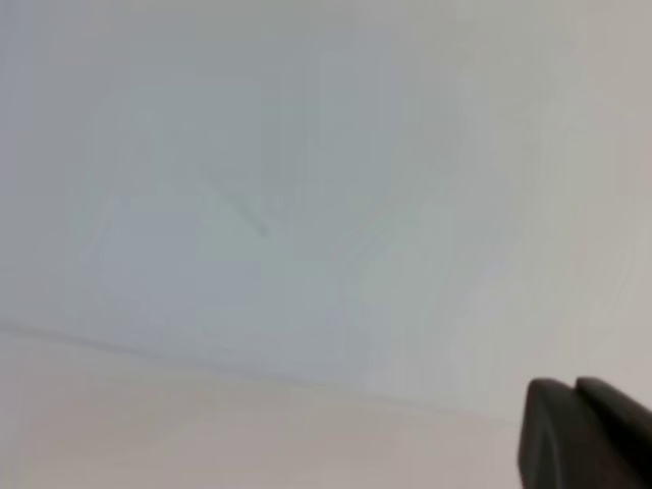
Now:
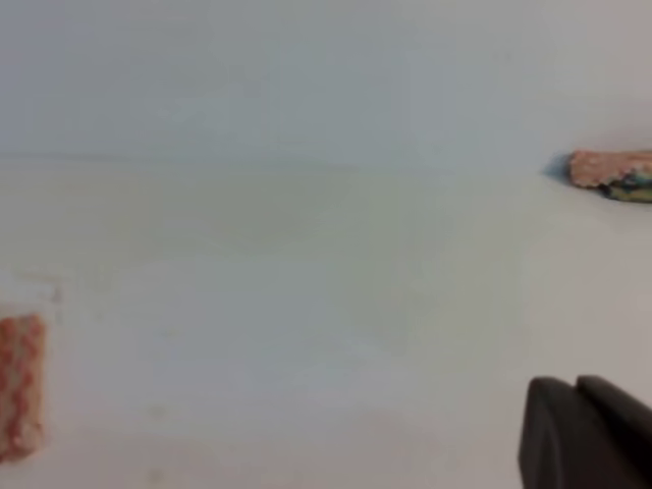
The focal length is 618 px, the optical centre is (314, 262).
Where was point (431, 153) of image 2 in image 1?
out of view
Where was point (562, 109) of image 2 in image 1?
out of view
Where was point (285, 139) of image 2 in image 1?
out of view
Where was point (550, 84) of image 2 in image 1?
out of view
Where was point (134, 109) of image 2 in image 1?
out of view
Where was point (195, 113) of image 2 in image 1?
out of view
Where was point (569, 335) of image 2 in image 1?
out of view
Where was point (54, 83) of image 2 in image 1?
out of view
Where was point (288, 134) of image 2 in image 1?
out of view
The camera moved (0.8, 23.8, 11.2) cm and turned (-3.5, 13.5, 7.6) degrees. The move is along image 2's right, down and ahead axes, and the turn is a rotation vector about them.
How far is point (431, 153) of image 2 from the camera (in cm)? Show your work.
In image 1: out of view, so can't triangulate
Estimated depth ≈ 30.3 cm
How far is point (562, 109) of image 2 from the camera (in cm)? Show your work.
In image 1: out of view, so can't triangulate
Estimated depth ≈ 29.2 cm
